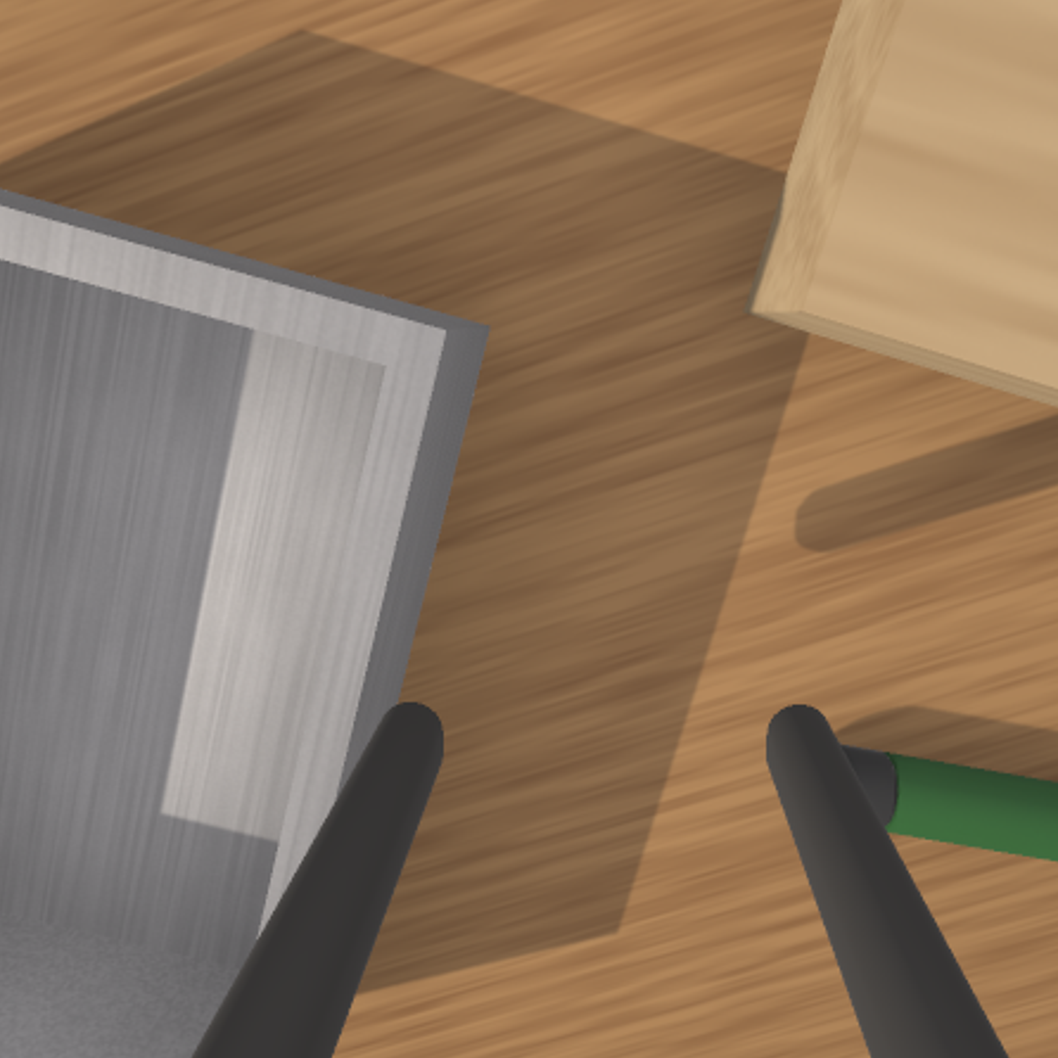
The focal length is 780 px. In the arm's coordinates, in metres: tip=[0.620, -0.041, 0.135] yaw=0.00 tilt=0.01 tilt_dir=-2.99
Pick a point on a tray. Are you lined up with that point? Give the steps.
Tray: pixel (160, 625)
Going straight down, the gripper lands at: (607, 631)
Gap right in the picture ≈ -0.089 m
Gap up in the picture ≈ 0.002 m
Picture right, in the arm's axes = (cos(yaw), sin(yaw)) = (cos(0.00), sin(0.00)) = (1.000, 0.000)
Picture up, in the arm's axes = (-sin(yaw), cos(yaw)) = (0.000, 1.000)
Move = gap right × picture right + gap up × picture up = -0.089 × (1.000, 0.000) + 0.002 × (0.000, 1.000) = (-0.089, 0.002) m
Goal = tip + move = (0.620, -0.041) + (-0.089, 0.002) = (0.531, -0.039) m
Length of the move = √((-0.089)² + 0.002²) = 0.089 m
Lined up (within 0.02 m)? 0.089 ≥ 0.02, so no
